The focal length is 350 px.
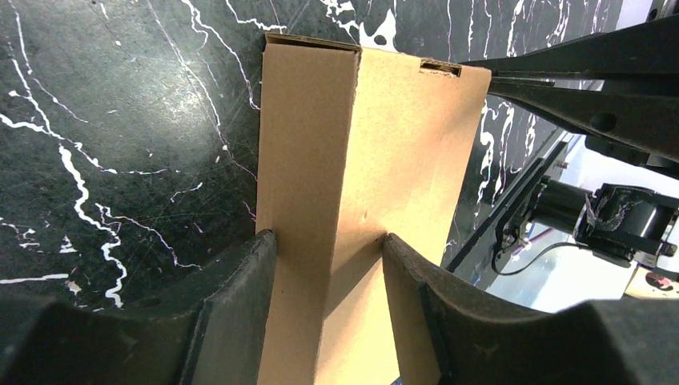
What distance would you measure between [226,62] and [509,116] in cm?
29.4

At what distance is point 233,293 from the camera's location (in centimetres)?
8.4

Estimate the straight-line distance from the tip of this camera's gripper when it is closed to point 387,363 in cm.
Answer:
10.5

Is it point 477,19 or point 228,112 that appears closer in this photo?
point 228,112

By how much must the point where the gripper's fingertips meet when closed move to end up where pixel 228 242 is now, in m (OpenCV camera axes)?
(-0.044, 0.003, 0.003)

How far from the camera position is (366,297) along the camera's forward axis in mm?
154

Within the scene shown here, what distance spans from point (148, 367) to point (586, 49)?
18.4cm

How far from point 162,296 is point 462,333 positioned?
0.064 metres

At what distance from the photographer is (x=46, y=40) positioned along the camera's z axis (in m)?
0.090

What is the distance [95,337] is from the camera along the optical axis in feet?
0.135

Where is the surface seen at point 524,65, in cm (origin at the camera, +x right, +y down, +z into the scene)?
(9.0, -6.2, 16.3)

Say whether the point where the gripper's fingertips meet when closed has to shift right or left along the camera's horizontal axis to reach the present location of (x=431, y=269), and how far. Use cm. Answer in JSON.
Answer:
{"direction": "right", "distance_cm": 3.0}

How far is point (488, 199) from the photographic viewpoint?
1.202 ft

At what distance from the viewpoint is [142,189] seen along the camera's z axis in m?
0.120

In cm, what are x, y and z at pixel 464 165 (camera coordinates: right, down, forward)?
(6.8, -1.6, 17.8)

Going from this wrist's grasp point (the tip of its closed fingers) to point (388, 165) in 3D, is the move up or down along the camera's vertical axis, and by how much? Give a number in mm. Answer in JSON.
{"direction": "up", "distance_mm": 29}

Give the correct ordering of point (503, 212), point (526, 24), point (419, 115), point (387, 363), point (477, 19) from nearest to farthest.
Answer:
point (419, 115)
point (387, 363)
point (477, 19)
point (526, 24)
point (503, 212)

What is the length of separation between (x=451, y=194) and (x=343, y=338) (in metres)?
0.090

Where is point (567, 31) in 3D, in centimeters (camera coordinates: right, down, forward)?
(24.8, -17.4, 36.2)

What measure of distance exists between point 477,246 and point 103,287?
37.5cm

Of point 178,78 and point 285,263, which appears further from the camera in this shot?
point 285,263

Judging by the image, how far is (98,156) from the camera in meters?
0.107

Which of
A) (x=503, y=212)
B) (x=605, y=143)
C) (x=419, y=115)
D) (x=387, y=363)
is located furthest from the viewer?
(x=503, y=212)

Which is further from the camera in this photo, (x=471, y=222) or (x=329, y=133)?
(x=471, y=222)

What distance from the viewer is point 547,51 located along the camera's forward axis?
15.5 centimetres

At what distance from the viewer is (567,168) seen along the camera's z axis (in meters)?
0.563

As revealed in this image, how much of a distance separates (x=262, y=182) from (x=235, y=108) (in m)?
0.032
